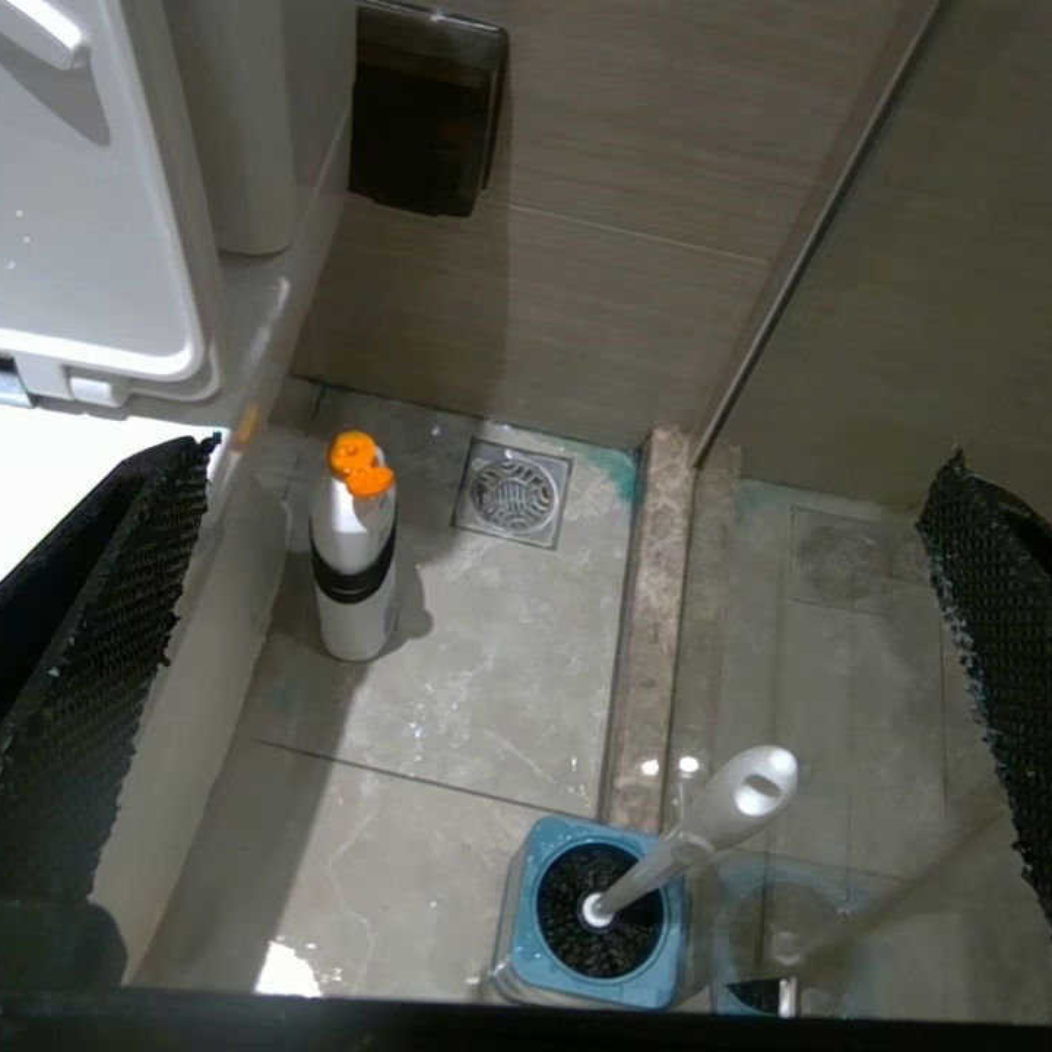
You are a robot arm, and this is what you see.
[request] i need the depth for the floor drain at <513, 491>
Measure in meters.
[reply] Depth: 0.889m.
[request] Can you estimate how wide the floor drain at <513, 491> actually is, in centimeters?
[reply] Around 9.9cm across.
